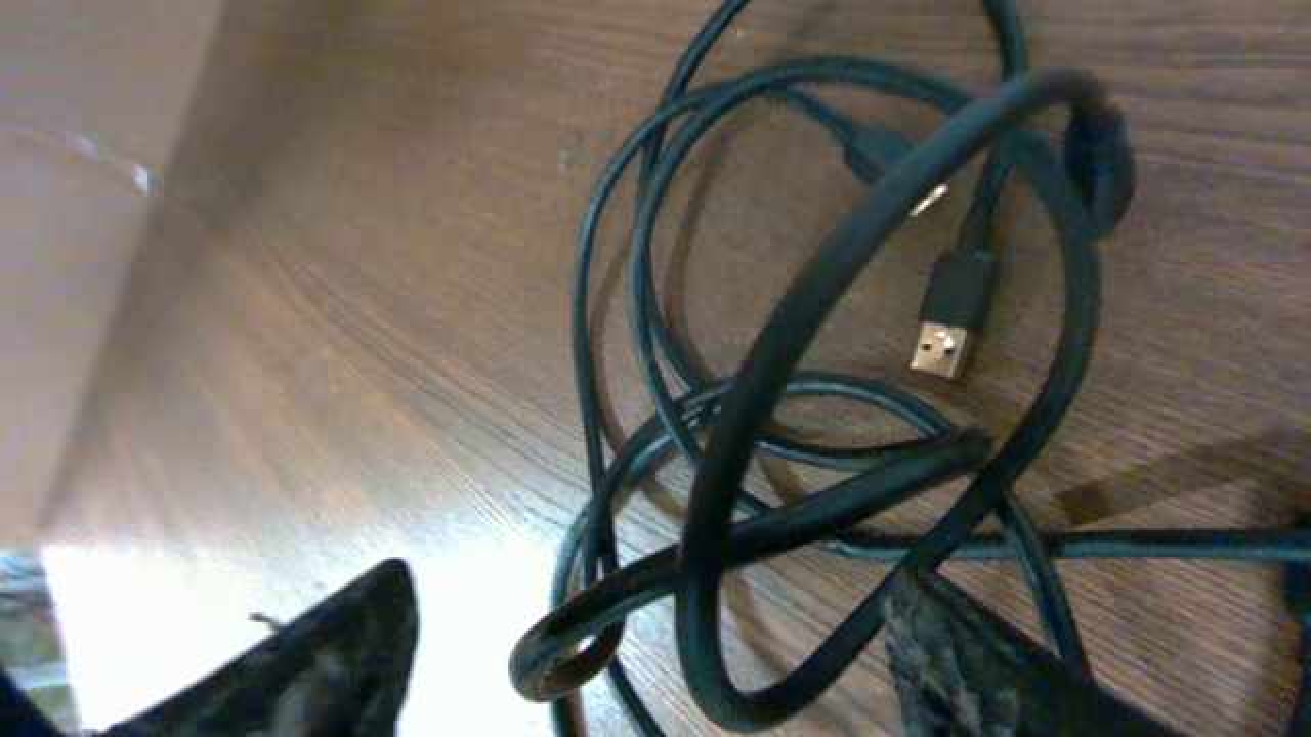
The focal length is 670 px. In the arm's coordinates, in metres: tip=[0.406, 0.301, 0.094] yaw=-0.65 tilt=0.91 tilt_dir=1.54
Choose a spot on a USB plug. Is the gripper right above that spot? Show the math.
USB plug: at (957, 297)
Where the gripper would land: (881, 583)
Gap right in the image ≈ 0.029 m
Gap up in the image ≈ 0.070 m
Image right, in the arm's axes = (cos(yaw), sin(yaw)) = (cos(-0.65), sin(-0.65)) = (0.796, -0.605)
Image up, in the arm's axes = (-sin(yaw), cos(yaw)) = (0.605, 0.796)
Move = gap right * image right + gap up * image up = 0.029 * (0.796, -0.605) + 0.070 * (0.605, 0.796) = (0.065, 0.038) m
Goal = tip + move = (0.406, 0.301) + (0.065, 0.038) = (0.471, 0.339) m
Distance to move = sqrt(0.065^2 + 0.038^2) = 0.075 m
Lined up (within 0.02 m)? 0.075 >= 0.02, so no
